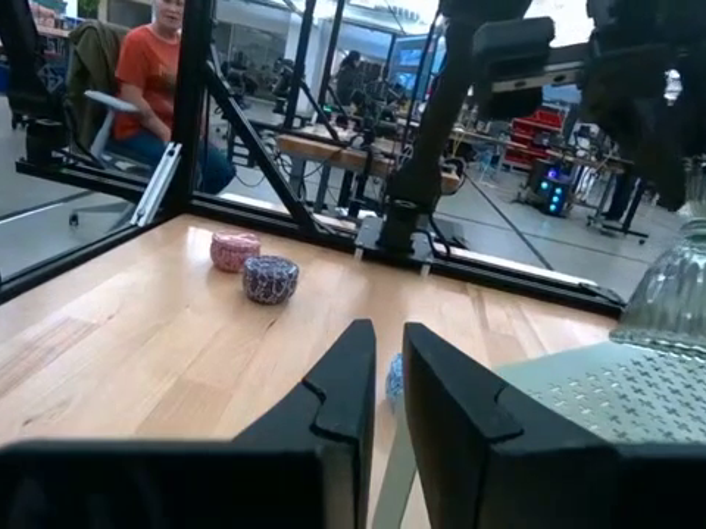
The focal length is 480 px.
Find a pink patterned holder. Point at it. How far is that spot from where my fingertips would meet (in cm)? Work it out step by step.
Where the fingertips would meet: pixel (393, 346), depth ~ 10.9 cm
Pink patterned holder: pixel (234, 247), depth ~ 58.9 cm
Forward = object depth - fingertip depth = 58.9 - 10.9 = 48.0 cm
Right of the fingertips ~ -14.9 cm
Down from the fingertips ~ -4.0 cm
Distance = sqrt(forward**2 + right**2 + down**2) = sqrt(48.0**2 + (-14.9)**2 + (-4.0)**2) = 50.4 cm
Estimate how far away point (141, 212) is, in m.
0.676
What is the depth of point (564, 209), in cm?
474.9
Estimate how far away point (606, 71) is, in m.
0.242
